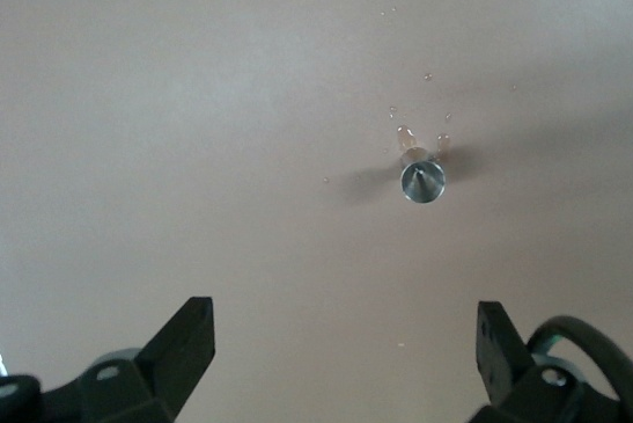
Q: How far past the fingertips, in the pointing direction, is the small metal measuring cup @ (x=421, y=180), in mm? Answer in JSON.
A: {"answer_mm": 332}
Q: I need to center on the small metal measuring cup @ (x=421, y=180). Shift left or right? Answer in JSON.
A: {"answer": "right"}
